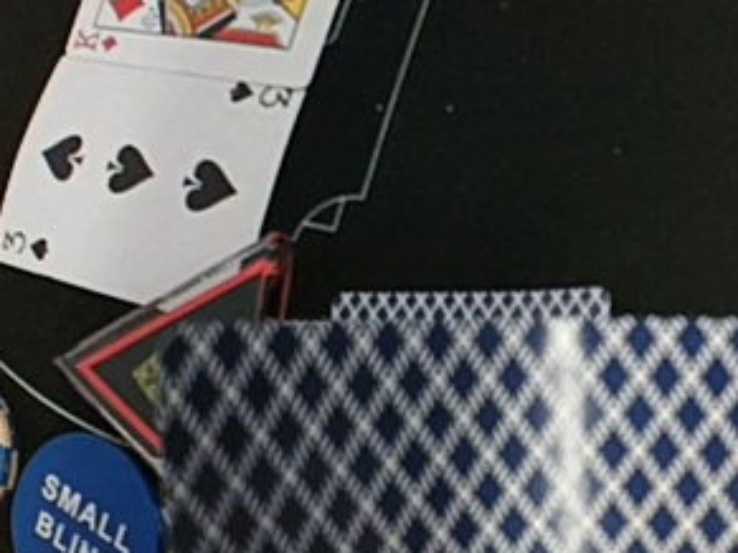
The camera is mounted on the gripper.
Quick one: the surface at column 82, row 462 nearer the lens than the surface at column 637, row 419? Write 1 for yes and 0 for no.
0
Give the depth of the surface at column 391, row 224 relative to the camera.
18.9 cm
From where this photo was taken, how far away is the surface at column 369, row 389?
6.3 cm
